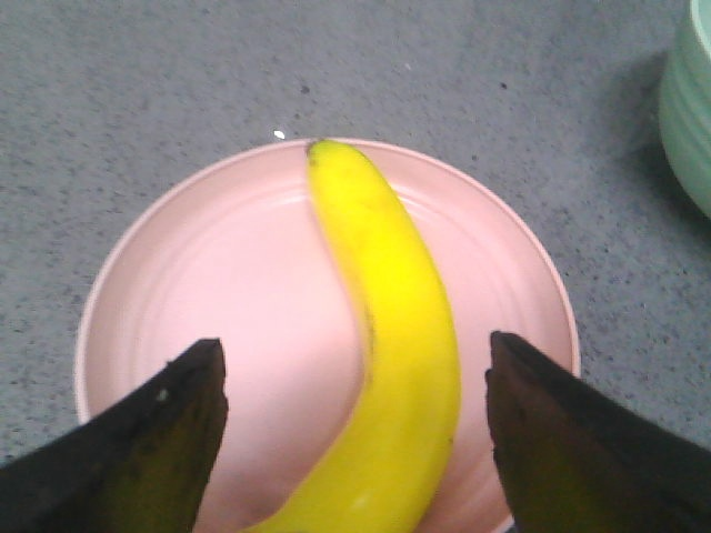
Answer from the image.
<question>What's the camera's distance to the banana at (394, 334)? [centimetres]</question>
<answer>19.7 cm.</answer>
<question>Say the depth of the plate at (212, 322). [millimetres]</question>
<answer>241 mm.</answer>
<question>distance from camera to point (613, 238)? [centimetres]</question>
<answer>29.0 cm.</answer>
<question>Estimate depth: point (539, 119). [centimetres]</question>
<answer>33.7 cm.</answer>
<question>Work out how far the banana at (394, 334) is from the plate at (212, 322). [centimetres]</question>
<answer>8.9 cm.</answer>
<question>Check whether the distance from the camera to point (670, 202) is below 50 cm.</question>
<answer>Yes.</answer>
